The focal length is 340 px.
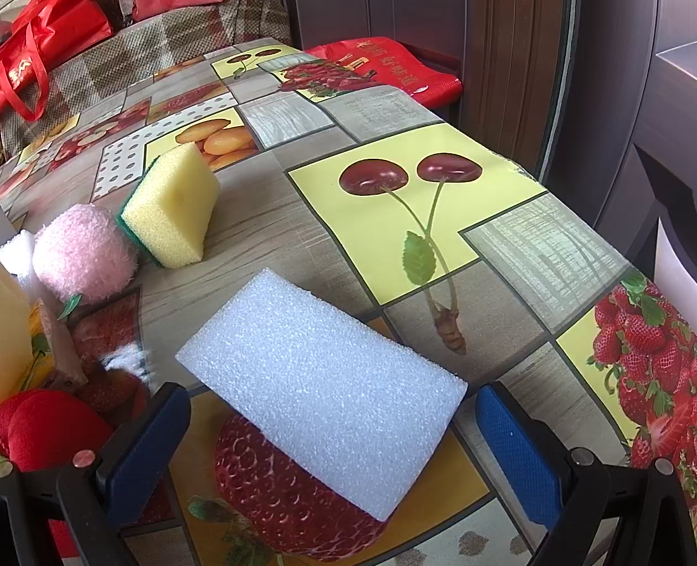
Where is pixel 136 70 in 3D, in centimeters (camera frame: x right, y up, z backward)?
(-45.0, 46.3, -52.5)

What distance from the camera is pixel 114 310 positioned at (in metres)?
0.148

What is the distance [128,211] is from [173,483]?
0.121 m

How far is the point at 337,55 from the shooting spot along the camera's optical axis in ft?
2.026

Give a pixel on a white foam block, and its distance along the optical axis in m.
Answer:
(324,388), 0.099 m

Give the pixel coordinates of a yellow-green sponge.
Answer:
(175,204)

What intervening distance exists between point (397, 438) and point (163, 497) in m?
0.089

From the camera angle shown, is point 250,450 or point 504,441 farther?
point 250,450

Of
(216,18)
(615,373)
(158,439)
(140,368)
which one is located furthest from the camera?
(216,18)

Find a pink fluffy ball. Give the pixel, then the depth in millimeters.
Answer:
[81,255], 130 millimeters

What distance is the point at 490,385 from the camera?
10.0cm

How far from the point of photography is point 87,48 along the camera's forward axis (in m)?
0.446

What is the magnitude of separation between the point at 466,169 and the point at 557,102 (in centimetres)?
18.1

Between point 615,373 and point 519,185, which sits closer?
point 615,373

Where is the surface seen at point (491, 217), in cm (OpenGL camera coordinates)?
(7.4, 3.4, -16.3)

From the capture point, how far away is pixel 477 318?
13.1cm

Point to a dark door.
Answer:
[696, 104]

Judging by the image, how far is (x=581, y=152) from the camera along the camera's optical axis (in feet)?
1.145

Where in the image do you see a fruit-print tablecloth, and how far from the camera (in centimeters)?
[531, 255], 14.6 centimeters

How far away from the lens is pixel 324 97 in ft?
0.899

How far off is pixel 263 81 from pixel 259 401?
1.203 feet

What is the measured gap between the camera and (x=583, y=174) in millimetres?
361
